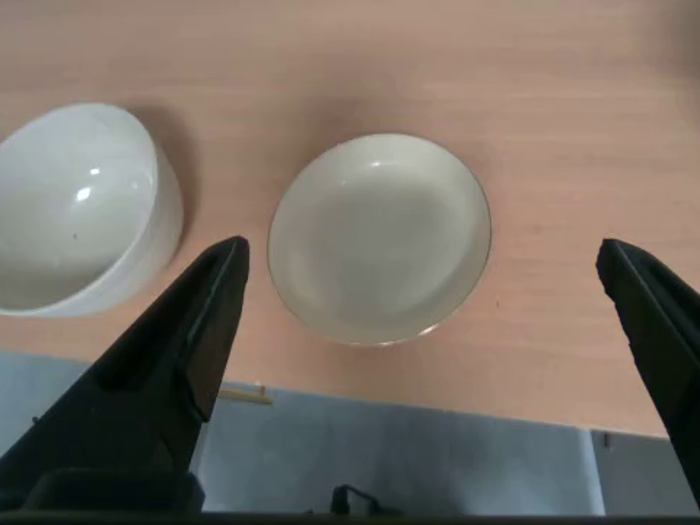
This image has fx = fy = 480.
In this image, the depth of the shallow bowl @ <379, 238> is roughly 32.8 cm.
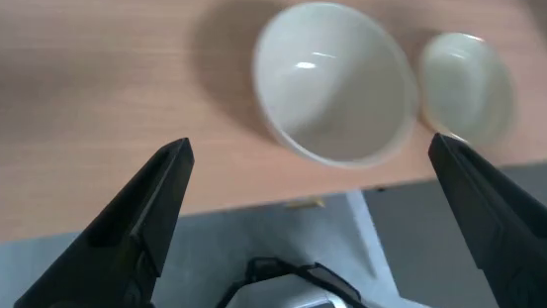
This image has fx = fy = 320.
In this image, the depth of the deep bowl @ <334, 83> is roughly 32.1 cm.
